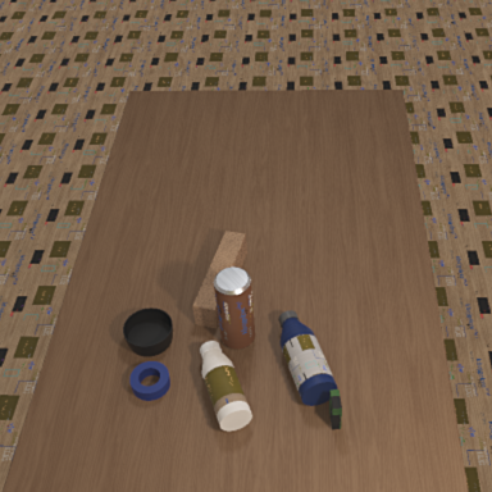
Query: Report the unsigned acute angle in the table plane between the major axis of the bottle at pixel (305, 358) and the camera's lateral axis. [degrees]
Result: 74
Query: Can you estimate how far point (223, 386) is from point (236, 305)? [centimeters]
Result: 11
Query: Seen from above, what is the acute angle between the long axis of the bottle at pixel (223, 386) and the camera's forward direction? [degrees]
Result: 14
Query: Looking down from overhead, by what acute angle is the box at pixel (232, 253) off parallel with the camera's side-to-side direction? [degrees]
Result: 74
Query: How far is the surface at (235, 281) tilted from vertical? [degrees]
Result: 90
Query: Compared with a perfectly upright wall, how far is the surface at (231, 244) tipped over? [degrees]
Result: 90
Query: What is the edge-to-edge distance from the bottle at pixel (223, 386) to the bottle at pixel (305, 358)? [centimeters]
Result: 7
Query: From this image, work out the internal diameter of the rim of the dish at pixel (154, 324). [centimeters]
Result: 7
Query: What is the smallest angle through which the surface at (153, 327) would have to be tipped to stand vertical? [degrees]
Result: 90
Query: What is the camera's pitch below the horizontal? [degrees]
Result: 45
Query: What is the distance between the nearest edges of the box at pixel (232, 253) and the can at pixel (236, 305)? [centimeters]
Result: 1
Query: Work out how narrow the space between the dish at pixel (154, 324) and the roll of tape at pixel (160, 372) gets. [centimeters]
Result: 2
